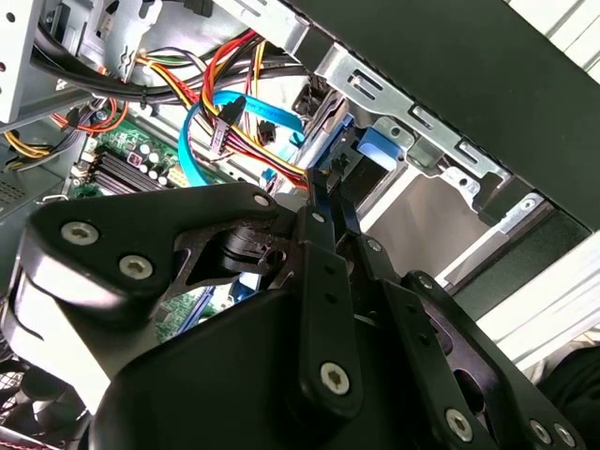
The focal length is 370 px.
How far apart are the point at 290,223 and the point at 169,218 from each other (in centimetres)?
4.5

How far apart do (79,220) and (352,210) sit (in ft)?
0.31

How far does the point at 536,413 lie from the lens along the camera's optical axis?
8.5 cm

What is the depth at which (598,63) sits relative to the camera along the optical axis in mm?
263

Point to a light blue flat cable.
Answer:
(185, 151)

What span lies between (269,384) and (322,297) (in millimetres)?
23

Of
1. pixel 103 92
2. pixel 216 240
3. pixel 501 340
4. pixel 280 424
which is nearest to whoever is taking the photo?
pixel 280 424

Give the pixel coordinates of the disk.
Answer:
(380, 151)

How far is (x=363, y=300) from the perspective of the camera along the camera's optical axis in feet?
0.35

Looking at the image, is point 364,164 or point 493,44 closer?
point 493,44

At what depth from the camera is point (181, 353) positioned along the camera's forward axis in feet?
0.21

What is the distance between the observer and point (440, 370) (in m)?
0.08

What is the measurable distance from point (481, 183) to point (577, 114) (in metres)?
0.04

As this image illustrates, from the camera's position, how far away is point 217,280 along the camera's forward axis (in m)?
0.11

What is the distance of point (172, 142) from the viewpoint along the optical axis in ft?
1.02

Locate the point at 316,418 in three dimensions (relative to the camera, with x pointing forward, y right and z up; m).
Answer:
(0.061, 0.003, -0.032)

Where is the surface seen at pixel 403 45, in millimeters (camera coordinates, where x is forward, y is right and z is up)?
(115, 33, 55)

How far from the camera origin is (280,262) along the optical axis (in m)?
0.12

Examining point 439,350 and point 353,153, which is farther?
point 353,153
